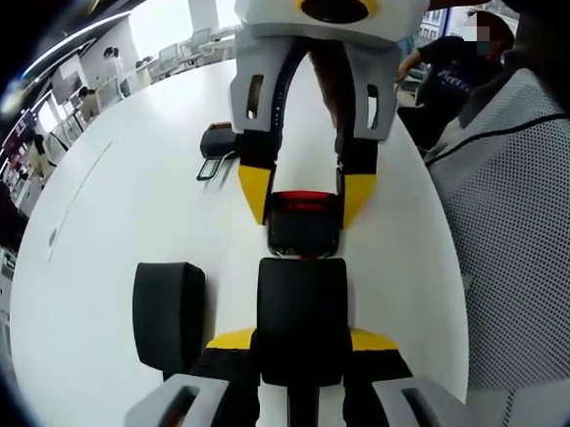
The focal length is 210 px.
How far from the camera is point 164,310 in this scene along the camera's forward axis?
104 millimetres

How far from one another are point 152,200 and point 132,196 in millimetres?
41

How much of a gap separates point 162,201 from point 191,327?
0.446ft

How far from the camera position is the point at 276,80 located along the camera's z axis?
0.104m

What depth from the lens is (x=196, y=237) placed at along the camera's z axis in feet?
0.539

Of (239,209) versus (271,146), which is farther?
(239,209)

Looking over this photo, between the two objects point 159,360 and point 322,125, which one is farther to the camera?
point 322,125

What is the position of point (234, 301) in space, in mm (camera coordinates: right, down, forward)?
(-36, 60, 134)

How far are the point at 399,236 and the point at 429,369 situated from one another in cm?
11.2

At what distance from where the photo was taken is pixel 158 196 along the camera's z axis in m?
0.195

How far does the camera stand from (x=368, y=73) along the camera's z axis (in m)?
0.094

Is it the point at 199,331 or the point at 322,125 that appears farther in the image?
the point at 322,125

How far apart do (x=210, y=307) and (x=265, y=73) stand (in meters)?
0.156

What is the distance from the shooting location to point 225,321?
0.412ft

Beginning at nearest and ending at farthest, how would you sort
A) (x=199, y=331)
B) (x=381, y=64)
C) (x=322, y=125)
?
(x=381, y=64) → (x=199, y=331) → (x=322, y=125)

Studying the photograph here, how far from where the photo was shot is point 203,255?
0.508 feet

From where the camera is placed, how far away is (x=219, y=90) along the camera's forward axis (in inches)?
13.32

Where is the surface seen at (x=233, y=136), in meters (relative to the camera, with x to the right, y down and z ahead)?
(-0.055, -0.081, 0.204)

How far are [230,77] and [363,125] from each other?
1.316ft

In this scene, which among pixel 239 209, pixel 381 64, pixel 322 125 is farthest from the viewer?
pixel 322 125

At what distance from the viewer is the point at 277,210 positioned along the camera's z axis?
14.7 centimetres

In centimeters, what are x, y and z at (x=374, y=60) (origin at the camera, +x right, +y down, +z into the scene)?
(4.8, -9.0, 8.8)

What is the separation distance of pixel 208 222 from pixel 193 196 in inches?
1.51
